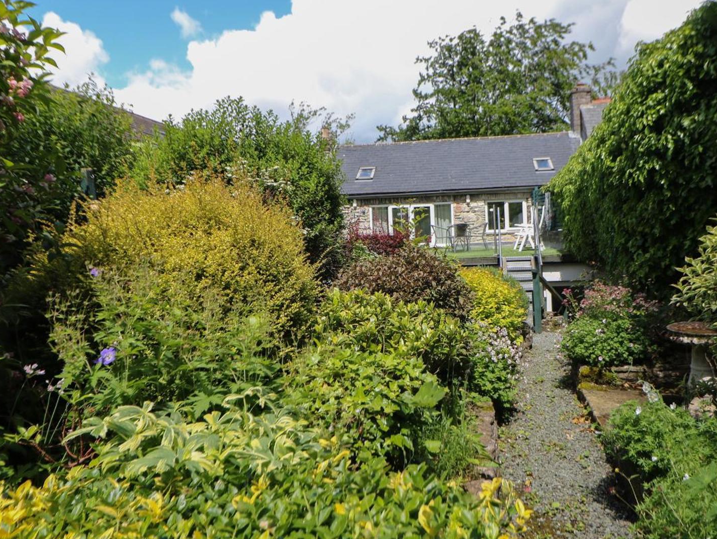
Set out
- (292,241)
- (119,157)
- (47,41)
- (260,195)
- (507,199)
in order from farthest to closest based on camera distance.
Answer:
1. (507,199)
2. (119,157)
3. (260,195)
4. (292,241)
5. (47,41)

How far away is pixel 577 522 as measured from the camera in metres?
3.42

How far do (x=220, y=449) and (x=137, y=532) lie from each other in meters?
0.52

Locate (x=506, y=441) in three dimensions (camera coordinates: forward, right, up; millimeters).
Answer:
(4881, 1573, -1810)

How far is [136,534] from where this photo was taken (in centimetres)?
153

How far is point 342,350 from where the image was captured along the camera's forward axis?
135 inches

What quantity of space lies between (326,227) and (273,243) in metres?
4.00

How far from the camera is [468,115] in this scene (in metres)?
33.5

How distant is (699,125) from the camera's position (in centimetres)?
480

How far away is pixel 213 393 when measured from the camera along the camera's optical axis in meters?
2.81

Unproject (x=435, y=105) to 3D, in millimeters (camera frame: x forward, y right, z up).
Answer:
(35363, 5951, 12432)

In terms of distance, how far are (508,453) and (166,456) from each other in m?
3.68

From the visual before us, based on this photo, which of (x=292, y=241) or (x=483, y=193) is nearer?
(x=292, y=241)

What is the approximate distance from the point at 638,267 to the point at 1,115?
6.74m

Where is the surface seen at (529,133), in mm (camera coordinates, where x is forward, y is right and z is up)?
(32510, 12223, 9676)

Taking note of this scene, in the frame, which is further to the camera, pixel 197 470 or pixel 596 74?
pixel 596 74

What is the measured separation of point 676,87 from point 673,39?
0.64 meters

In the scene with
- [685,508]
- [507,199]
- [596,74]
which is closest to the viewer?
[685,508]

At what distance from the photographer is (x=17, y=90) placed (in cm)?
273

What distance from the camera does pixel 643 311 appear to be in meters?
6.23

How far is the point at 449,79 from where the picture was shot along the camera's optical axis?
116 feet

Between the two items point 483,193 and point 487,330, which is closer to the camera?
point 487,330

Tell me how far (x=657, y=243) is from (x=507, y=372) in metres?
2.55
